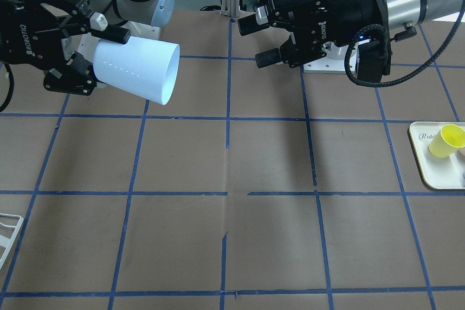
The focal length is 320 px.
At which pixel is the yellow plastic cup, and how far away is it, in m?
(448, 140), 0.916 m
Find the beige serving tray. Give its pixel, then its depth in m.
(449, 171), 0.909 m
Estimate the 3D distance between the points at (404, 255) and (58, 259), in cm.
82.6
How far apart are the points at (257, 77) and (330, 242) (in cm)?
55.3
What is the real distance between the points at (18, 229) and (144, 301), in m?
0.36
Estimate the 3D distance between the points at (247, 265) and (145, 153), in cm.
40.9
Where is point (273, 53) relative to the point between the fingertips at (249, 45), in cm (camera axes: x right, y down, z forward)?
3.5, 0.0, 3.7
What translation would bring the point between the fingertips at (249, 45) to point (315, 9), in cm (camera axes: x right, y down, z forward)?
8.0, -2.6, -5.9
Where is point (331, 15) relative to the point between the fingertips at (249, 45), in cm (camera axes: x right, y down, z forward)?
10.2, -2.3, -5.0
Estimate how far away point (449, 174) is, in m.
0.91
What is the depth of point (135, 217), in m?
0.81
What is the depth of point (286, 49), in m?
0.49
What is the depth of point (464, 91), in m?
1.07
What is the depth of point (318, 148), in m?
0.93
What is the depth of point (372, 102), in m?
1.03
